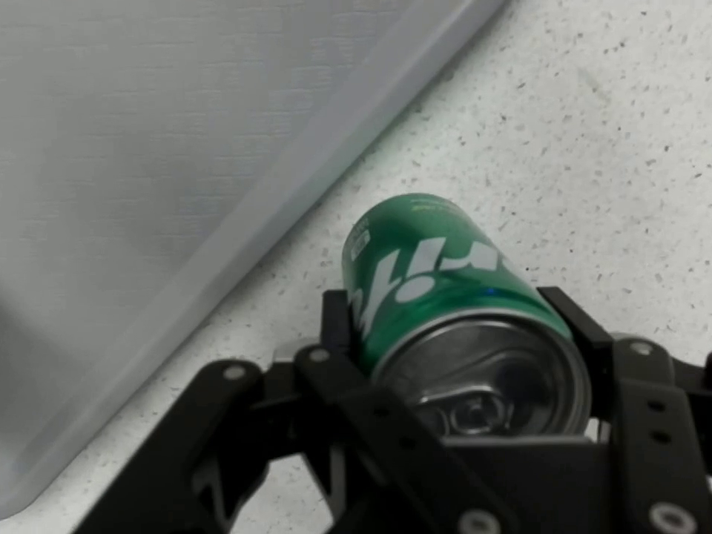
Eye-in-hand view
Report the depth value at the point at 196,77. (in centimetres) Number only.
20.0

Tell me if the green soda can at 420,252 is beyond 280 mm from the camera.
no

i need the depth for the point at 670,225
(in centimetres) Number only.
22.9

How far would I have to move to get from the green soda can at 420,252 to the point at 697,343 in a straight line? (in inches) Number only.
6.9

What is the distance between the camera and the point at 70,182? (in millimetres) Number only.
216

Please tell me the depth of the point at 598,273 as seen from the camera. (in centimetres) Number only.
23.8

